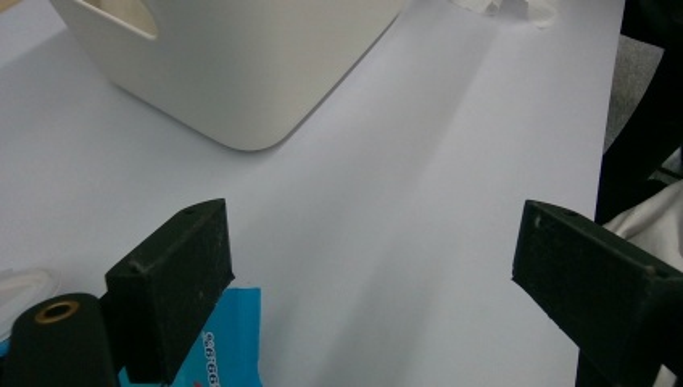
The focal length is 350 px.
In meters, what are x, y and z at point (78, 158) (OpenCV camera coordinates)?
(-0.179, -0.024, 0.234)

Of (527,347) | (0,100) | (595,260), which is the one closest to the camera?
(595,260)

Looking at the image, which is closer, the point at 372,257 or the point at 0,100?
the point at 372,257

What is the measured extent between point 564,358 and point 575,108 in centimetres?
20.3

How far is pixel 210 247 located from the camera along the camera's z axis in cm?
8.6

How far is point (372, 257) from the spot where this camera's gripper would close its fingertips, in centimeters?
10.5

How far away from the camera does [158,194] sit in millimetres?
225

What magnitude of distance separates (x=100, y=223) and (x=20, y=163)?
0.077 m

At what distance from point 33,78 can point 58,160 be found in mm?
90

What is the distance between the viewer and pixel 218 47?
159 mm

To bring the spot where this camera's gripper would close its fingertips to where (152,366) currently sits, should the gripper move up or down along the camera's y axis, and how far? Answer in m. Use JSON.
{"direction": "down", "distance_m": 0.026}

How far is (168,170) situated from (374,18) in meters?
0.192

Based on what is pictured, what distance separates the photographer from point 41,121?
0.248 metres

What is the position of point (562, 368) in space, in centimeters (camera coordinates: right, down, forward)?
(11.9, 9.4, 18.6)

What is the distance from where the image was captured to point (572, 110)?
11.36 inches

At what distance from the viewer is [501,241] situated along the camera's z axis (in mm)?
224

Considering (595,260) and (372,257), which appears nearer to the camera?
(595,260)

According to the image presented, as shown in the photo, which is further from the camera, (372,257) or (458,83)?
(458,83)

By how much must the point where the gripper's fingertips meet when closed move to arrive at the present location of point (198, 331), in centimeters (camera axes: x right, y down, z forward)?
(-4.3, 2.5, -3.2)

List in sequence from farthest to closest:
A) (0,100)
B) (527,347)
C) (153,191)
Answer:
(0,100) > (153,191) > (527,347)

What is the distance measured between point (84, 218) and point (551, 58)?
394mm

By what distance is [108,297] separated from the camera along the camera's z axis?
0.064 m

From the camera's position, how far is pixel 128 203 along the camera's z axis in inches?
8.67

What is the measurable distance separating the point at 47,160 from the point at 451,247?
0.272 meters

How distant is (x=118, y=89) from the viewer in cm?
26.8

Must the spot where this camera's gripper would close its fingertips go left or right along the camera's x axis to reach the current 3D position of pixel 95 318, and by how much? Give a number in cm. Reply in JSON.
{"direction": "left", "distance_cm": 5.1}

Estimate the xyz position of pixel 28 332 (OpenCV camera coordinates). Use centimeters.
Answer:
(-5.0, 2.2, 5.6)
